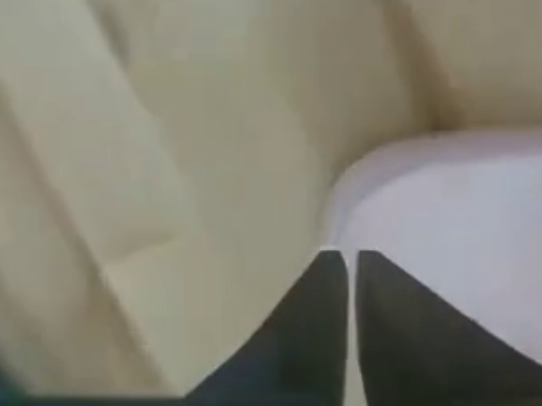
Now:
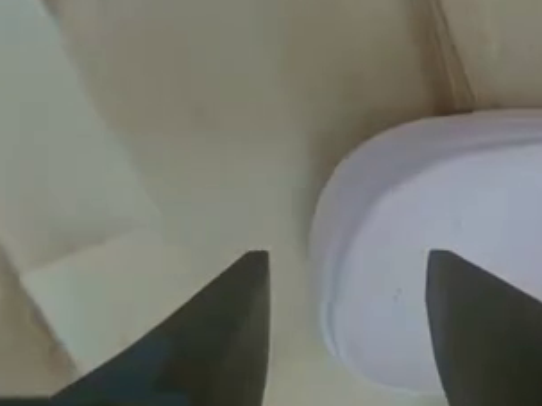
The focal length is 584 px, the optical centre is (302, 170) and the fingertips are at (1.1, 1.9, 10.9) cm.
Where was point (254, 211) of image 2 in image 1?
[277, 212]
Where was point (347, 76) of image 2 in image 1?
[349, 105]
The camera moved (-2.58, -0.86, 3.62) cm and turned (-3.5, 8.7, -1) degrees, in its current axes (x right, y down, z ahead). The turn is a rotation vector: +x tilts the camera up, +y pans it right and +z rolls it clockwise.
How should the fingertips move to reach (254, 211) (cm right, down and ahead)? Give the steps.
In image 1: (277, 212)
Lens distortion: small
Corrected for the turn = (277, 212) rotated by (3.5, -8.7, 1) degrees = (187, 175)
Disparity in x = 187 - 254 = -67 px
Pixels from centre = 187 - 302 = -115 px
Depth = (focal length · move right - pixels from centre · move ahead) / disparity = (584 · (-2.58) - (-115) · 3.62) / (-67) = (-1506.72 - (-416.3)) / (-67) = -1090.42 / (-67) = 16.3 cm
Right of the camera = (x - centre x) · depth / focal length = (254 - 302) · 16.3 / 584 = -1.3 cm
Down from the camera = (y - centre y) · depth / focal length = (211 - 170) · 16.3 / 584 = 1.1 cm
From the fingertips = (right, down, depth) - fingertips = (-1.3, 1.1, 16.3) - (1.1, 1.9, 10.9) = (-2.4, -0.8, 5.4) cm
Would closing now pinch that exact spot? no
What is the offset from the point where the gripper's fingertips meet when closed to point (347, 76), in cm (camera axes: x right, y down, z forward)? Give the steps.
In image 1: (349, 105)
Lens distortion: small
Corrected for the turn = (349, 105) rotated by (3.5, -8.7, 1) degrees = (262, 69)
Disparity in x = 262 - 347 = -85 px
Pixels from centre = 262 - 302 = -40 px
Depth = (focal length · move right - pixels from centre · move ahead) / disparity = (584 · (-2.58) - (-40) · 3.62) / (-85) = (-1506.72 - (-144.8)) / (-85) = -1361.92 / (-85) = 16.0 cm
Right of the camera = (x - centre x) · depth / focal length = (347 - 302) · 16.0 / 584 = 1.2 cm
Down from the camera = (y - centre y) · depth / focal length = (76 - 170) · 16.0 / 584 = -2.6 cm
From the fingertips = (right, down, depth) - fingertips = (1.2, -2.6, 16.0) - (1.1, 1.9, 10.9) = (0.1, -4.5, 5.1) cm
Would closing now pinch that exact spot? no
